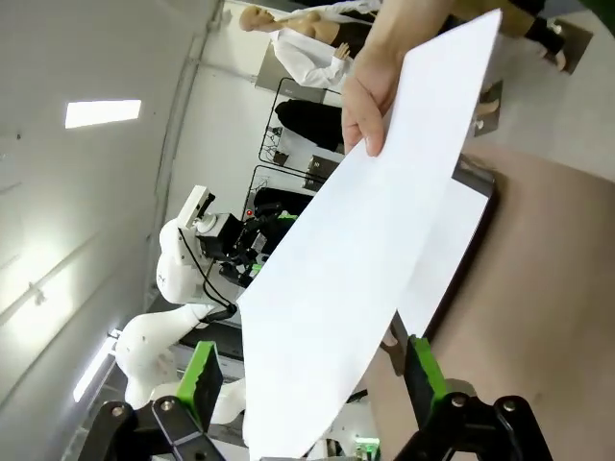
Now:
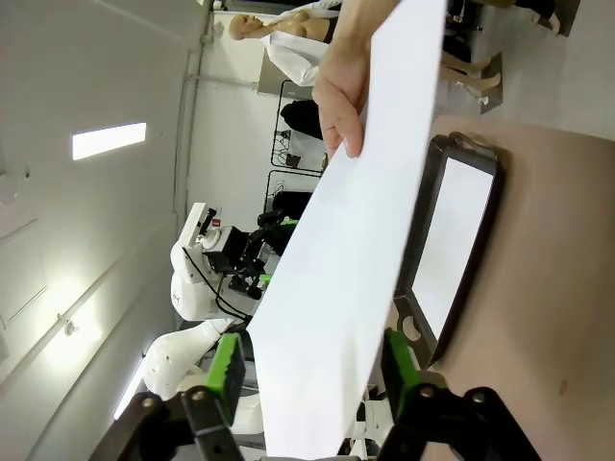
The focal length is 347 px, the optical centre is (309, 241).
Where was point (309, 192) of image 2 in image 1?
[294, 191]
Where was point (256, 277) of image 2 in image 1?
[249, 265]
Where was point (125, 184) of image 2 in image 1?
[112, 160]
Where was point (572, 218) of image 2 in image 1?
[561, 245]
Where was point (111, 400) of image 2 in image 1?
[72, 377]
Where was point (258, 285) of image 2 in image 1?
[251, 274]
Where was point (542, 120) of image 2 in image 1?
[534, 151]
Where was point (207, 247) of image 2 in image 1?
[201, 231]
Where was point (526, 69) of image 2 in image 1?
[525, 100]
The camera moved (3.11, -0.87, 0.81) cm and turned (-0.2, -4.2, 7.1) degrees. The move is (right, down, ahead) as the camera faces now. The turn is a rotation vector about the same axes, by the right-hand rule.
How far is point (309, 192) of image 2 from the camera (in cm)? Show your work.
In image 1: (294, 191)
Lens distortion: small
Without the rotation = (294, 191) rotated by (0.2, 4.2, -7.1) degrees = (313, 190)
Disparity in x = 313 - 309 = 4 px, too small to triangulate
Depth by eye ~ 447.9 cm
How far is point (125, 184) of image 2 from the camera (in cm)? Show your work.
In image 1: (112, 160)
Lens distortion: too large to triangulate
Depth by eye ~ 281.8 cm
